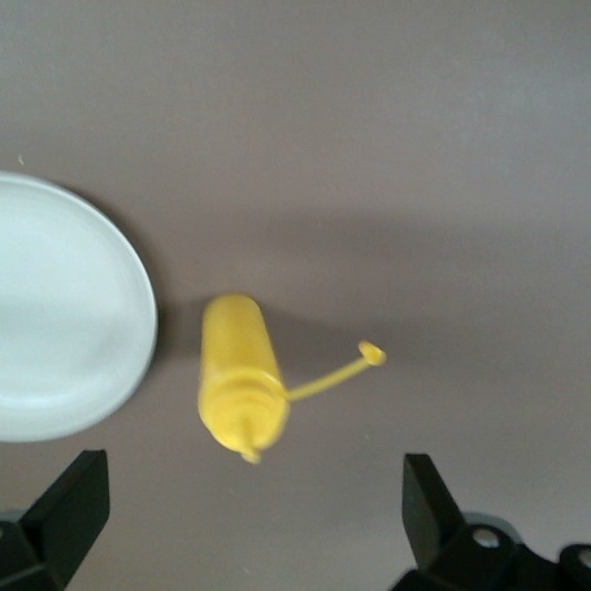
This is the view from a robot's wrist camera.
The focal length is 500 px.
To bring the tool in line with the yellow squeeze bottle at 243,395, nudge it left.
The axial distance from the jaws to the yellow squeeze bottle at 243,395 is 11 cm.
